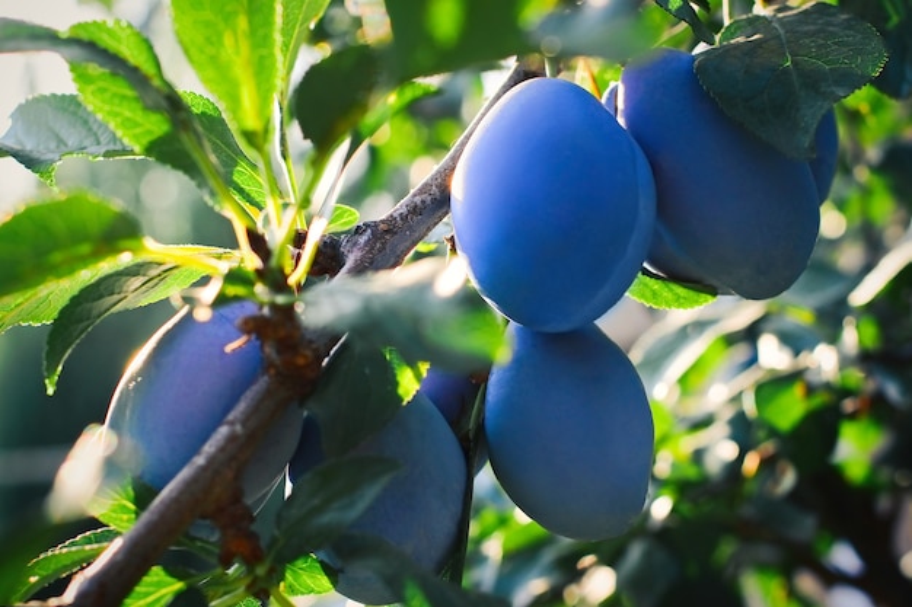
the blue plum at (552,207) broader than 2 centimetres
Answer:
Yes
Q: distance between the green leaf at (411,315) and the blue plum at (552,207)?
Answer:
Roughly 67 millimetres in a straight line.
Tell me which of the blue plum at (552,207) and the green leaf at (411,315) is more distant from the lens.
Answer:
My answer is the blue plum.
